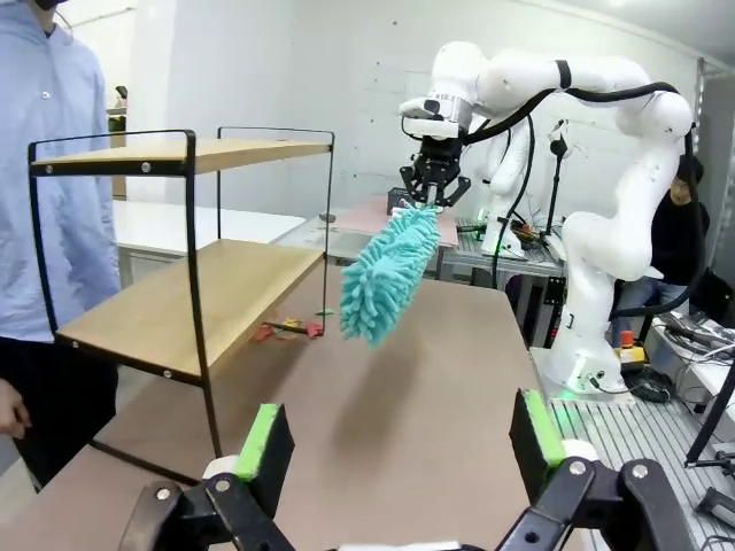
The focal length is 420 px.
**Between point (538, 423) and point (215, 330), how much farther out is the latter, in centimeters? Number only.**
29.5

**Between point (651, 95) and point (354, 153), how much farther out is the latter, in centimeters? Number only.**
286.4

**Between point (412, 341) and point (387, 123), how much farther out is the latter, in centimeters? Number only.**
258.9

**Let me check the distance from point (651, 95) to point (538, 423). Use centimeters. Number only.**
80.1

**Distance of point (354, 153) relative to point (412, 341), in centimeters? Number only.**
296.8

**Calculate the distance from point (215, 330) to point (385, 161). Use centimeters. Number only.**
325.8

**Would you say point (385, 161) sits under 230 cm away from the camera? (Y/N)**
N

